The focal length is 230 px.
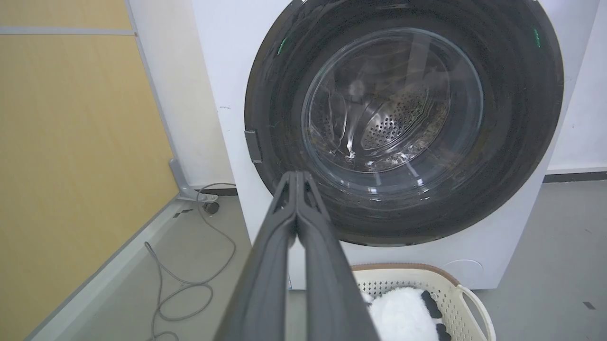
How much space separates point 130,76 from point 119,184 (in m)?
0.411

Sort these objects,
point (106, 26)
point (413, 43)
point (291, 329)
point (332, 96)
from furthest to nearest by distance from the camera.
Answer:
point (106, 26) > point (291, 329) > point (332, 96) > point (413, 43)

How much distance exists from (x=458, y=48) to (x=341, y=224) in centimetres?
36.6

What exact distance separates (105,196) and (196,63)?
594mm

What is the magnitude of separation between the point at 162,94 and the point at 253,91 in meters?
0.822

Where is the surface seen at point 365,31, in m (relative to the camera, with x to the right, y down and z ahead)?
(0.099, -0.204, 0.350)

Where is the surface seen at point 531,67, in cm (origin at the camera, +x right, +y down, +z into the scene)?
(33.4, -14.1, 31.6)

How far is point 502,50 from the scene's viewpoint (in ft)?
1.045

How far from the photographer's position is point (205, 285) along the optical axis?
0.744 metres

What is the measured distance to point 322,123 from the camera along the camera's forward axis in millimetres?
461

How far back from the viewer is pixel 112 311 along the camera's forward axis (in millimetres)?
694

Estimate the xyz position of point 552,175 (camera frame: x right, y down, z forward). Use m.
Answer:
(1.086, 0.050, 0.943)

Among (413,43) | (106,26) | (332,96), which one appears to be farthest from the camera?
(106,26)

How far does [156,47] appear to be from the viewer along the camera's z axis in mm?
911

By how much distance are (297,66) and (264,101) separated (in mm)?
78

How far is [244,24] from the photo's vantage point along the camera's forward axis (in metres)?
0.368

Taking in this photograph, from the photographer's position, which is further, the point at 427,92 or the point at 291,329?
the point at 291,329

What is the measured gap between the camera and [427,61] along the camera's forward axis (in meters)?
0.381

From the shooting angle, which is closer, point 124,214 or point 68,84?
point 68,84

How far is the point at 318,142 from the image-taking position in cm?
47.7

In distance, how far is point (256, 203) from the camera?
52.3cm

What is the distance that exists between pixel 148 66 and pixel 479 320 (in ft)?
4.364

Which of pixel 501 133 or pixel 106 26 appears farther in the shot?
pixel 106 26
